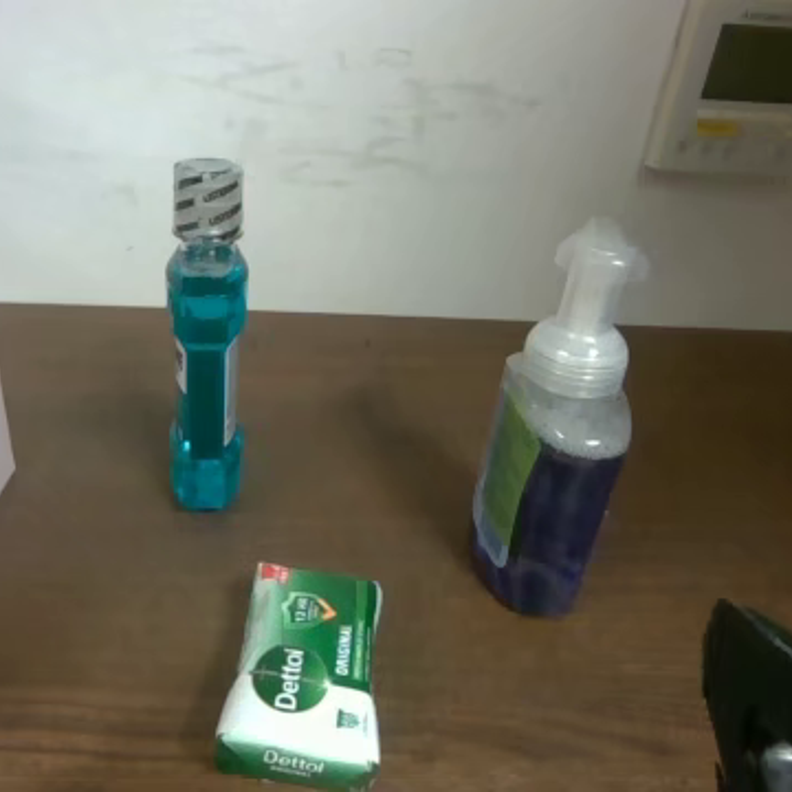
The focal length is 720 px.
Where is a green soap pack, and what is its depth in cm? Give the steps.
Location: (298, 727)
Opposite edges: (239, 666), (371, 688)
Size in pixels = √((371 − 239)² + (688 − 666)²) = 134 px
Physical size ≈ 4.9 cm
Depth = focal length × physical size ÷ size in pixels = 720 × 4.9 ÷ 134 = 26.3 cm
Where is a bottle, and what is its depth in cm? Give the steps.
Location: (562, 432)
Opposite edges: (518, 609), (611, 222)
Size in pixels = √((611 − 518)² + (609 − 222)²) = 398 px
Physical size ≈ 17.9 cm
Depth = focal length × physical size ÷ size in pixels = 720 × 17.9 ÷ 398 = 32.4 cm
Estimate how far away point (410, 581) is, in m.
0.351
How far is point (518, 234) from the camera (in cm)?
60.9
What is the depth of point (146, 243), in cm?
59.6
